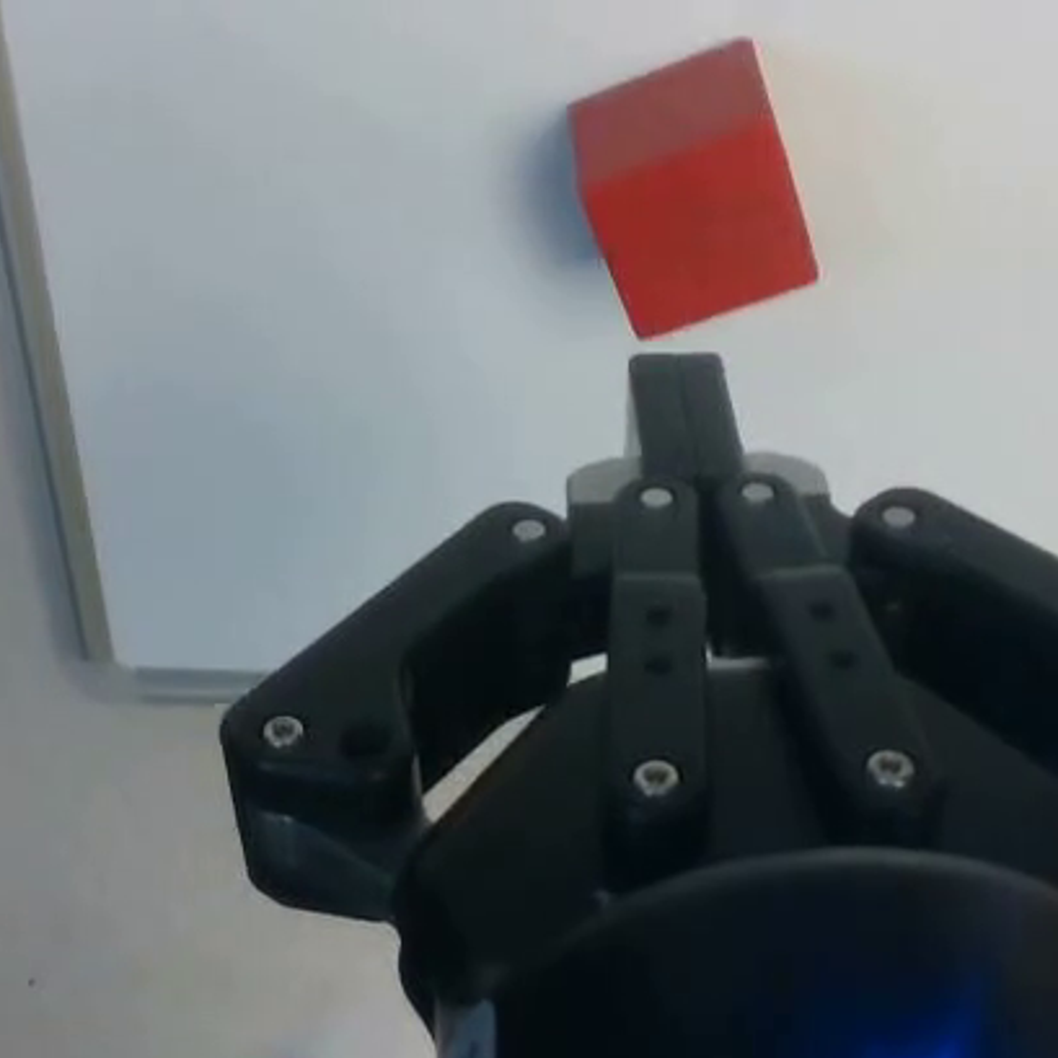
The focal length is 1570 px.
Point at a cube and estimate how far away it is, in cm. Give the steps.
Position in the image: (691, 187)
Endpoints: (650, 74), (729, 312)
Apparent size = sqrt((729 - 650)^2 + (312 - 74)^2) = 251 px
Real size ≈ 6.6 cm
Depth = focal length * real size / apparent size = 1570 * 6.6 / 251 = 41.3 cm
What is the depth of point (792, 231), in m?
0.386
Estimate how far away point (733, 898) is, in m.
0.118
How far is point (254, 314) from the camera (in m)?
0.471
